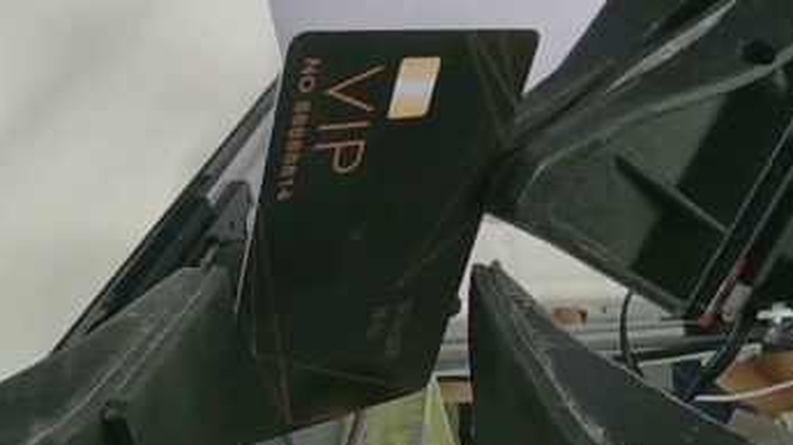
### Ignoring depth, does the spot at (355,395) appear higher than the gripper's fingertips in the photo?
no

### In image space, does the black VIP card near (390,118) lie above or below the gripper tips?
above

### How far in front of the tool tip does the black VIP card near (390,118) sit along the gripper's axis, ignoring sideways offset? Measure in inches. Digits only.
0.8

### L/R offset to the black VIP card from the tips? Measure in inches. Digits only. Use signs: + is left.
-0.3

